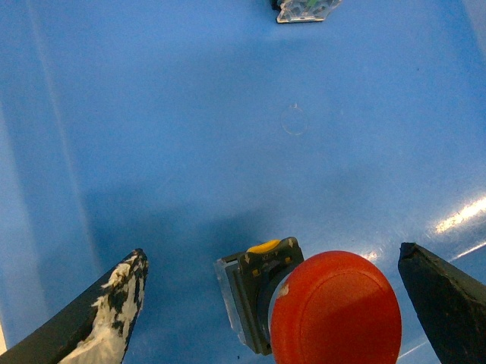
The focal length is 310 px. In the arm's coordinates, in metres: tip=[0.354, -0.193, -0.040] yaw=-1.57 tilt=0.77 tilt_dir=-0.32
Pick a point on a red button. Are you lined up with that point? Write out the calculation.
Red button: at (336, 314)
Spot straight below the gripper: (276, 260)
Offset right in the picture ≈ 0.004 m
Offset up in the picture ≈ -0.012 m
Picture right, in the arm's axes = (cos(yaw), sin(yaw)) = (cos(-1.57), sin(-1.57)) = (0.001, -1.000)
Picture up, in the arm's axes = (-sin(yaw), cos(yaw)) = (1.000, 0.001)
Move = offset right * picture right + offset up * picture up = 0.004 * (0.001, -1.000) + (-0.012) * (1.000, 0.001) = (-0.012, -0.004) m
New position = tip + move = (0.354, -0.193) + (-0.012, -0.004) = (0.342, -0.197) m
Distance to move = sqrt((-0.012)^2 + (-0.004)^2) = 0.013 m
Lined up (within 0.02 m)? 0.013 < 0.02, so yes
